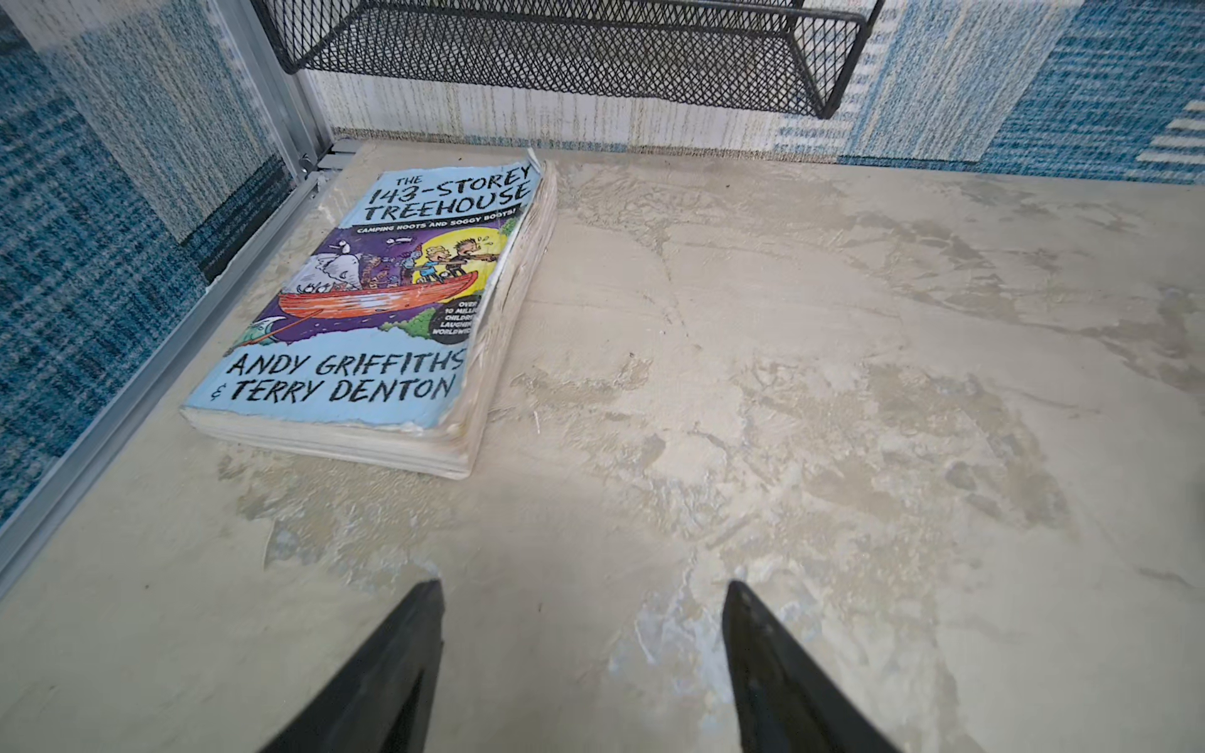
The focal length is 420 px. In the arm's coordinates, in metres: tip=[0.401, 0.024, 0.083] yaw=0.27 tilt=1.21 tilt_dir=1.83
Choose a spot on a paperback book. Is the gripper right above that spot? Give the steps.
Paperback book: at (365, 313)
Going straight down, the gripper lands at: (576, 663)
Error right in the image ≈ -0.105 m
Error up in the image ≈ 0.129 m
Image right, in the arm's axes = (cos(yaw), sin(yaw)) = (cos(0.27), sin(0.27)) = (0.964, 0.267)
Image up, in the arm's axes = (-sin(yaw), cos(yaw)) = (-0.267, 0.964)
Move = error right * image right + error up * image up = -0.105 * (0.964, 0.267) + 0.129 * (-0.267, 0.964) = (-0.136, 0.096) m
Goal = tip + move = (0.401, 0.024) + (-0.136, 0.096) = (0.265, 0.120) m
Distance to move = sqrt((-0.136)^2 + 0.096^2) = 0.166 m
Lined up (within 0.02 m)? 0.166 >= 0.02, so no
